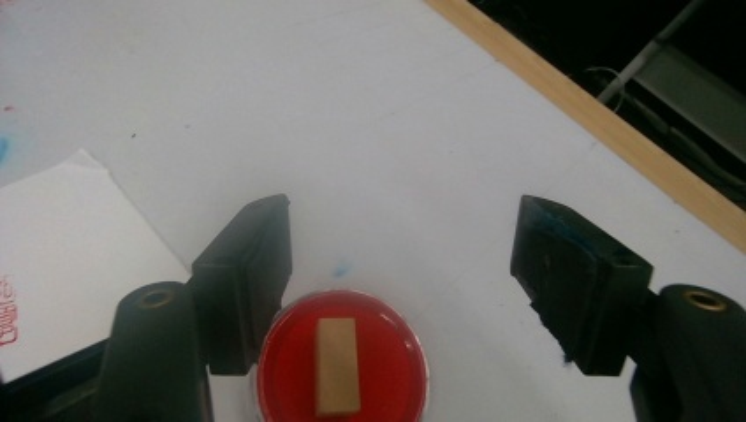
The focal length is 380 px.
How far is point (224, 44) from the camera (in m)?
0.284
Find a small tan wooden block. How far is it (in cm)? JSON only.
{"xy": [338, 382], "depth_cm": 14.3}
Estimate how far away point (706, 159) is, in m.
1.348
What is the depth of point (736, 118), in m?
1.236
